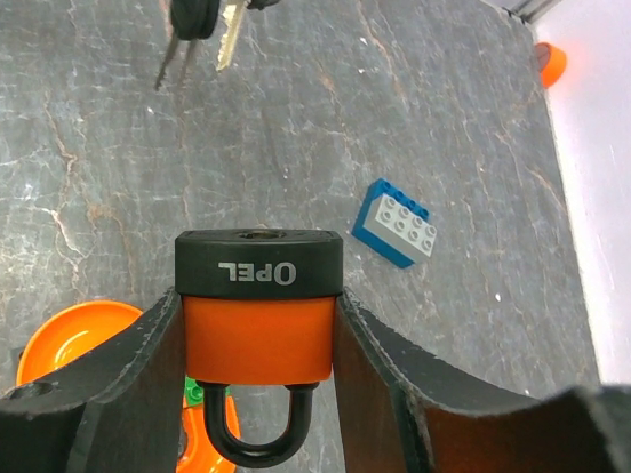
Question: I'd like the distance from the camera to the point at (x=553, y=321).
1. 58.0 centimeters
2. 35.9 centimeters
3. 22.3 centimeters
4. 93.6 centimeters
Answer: 1

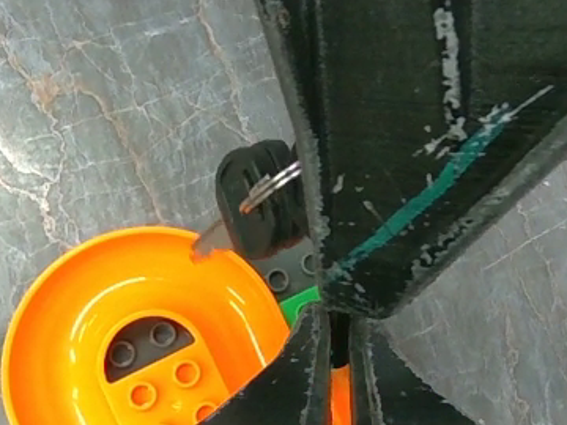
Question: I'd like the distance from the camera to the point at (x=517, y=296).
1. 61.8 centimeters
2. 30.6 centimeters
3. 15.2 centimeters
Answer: 2

